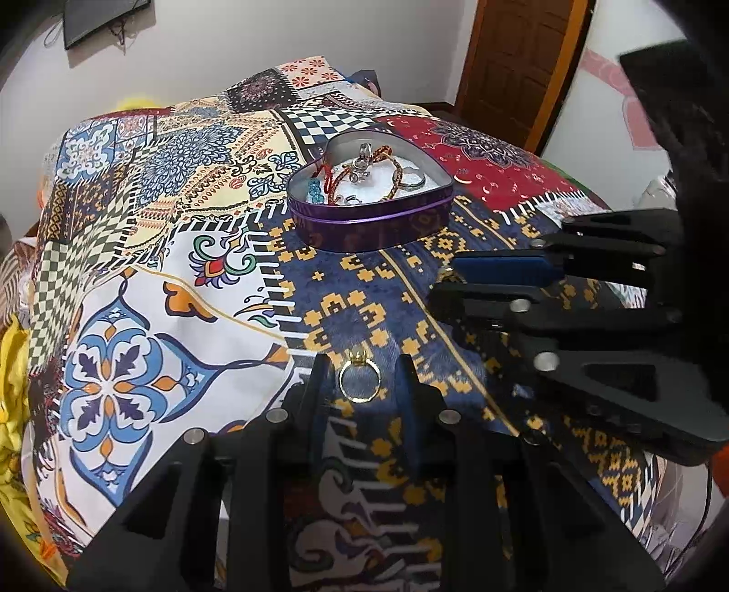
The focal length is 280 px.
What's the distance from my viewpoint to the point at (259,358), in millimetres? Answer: Approximately 123 millimetres.
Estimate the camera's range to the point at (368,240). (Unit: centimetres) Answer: Approximately 15.8 centimetres.
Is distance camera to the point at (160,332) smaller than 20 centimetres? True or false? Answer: True.
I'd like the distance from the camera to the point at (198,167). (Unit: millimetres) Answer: Approximately 196 millimetres.
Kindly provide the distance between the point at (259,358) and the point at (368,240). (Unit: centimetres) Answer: Approximately 8.7 centimetres.
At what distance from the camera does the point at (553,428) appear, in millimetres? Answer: Approximately 98 millimetres.
